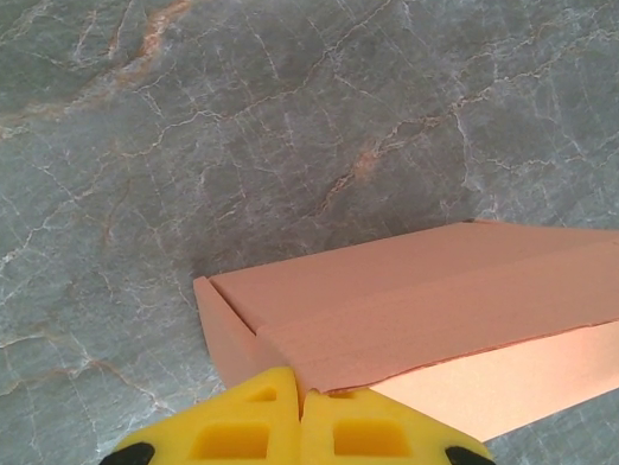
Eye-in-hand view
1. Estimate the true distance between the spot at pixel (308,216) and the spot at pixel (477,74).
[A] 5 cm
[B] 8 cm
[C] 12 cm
[C]
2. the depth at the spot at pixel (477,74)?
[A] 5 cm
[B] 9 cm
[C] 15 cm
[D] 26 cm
[D]
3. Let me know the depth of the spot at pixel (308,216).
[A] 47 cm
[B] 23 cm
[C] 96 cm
[B]
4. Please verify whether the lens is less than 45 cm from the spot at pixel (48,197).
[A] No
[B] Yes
[B]
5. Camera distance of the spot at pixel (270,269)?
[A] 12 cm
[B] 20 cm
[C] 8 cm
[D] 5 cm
[B]
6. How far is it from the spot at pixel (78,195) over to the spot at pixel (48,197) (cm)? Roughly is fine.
1 cm
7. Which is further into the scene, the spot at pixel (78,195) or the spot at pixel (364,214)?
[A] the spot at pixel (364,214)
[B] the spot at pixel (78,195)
[A]
